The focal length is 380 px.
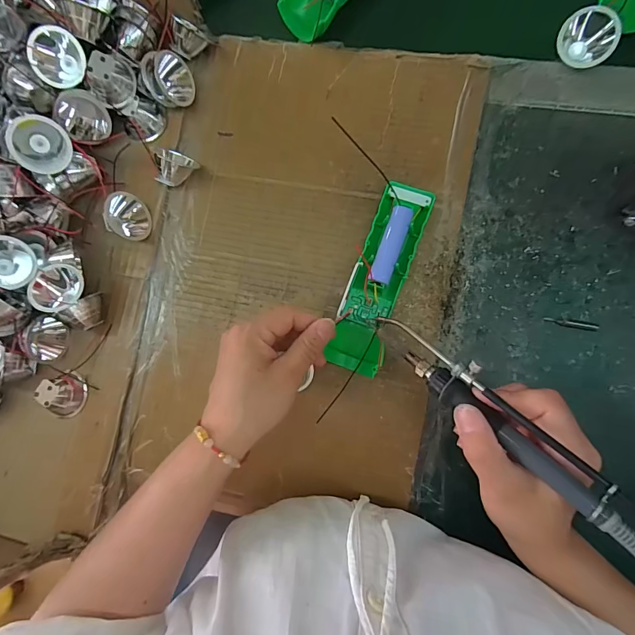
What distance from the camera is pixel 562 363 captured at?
31.1cm

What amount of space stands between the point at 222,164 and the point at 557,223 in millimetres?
297

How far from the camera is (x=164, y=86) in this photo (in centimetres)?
33.3

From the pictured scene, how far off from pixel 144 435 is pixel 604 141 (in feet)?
1.524

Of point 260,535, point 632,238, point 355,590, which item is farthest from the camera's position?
point 632,238

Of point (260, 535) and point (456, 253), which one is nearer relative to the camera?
point (260, 535)

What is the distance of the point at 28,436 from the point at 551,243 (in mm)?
487

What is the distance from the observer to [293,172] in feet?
1.127

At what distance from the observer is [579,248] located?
312 millimetres

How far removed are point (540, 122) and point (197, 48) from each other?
0.306 meters

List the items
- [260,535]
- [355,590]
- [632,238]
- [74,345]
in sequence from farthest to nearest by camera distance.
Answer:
1. [74,345]
2. [632,238]
3. [260,535]
4. [355,590]

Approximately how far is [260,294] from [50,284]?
0.175 meters

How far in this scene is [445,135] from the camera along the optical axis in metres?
0.324

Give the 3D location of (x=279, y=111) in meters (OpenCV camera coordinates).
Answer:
(-0.035, -0.189, 0.348)

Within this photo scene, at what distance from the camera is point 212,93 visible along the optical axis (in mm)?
354

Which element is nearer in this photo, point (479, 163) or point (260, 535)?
point (260, 535)

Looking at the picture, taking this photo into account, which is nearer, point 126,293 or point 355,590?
point 355,590

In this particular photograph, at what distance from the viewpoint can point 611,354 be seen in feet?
1.004

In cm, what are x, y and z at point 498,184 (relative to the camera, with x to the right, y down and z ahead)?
(15.4, -11.2, 32.5)

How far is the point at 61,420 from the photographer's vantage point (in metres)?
0.334

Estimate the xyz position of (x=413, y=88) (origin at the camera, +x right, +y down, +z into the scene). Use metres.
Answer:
(0.083, -0.197, 0.329)

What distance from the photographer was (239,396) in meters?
0.248

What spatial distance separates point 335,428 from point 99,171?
31.3 centimetres
